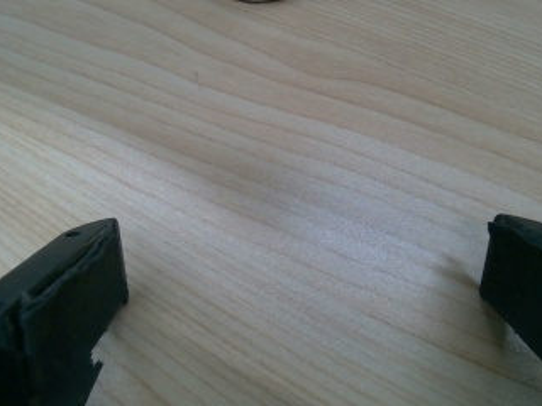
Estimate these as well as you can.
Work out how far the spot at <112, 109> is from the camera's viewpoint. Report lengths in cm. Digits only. 12.9
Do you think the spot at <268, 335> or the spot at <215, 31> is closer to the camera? spot at <268, 335>
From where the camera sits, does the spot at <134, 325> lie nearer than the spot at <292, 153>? yes
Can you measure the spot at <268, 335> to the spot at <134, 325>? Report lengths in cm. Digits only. 3.6
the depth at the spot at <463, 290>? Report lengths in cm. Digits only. 10.3
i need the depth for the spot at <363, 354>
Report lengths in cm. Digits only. 9.6
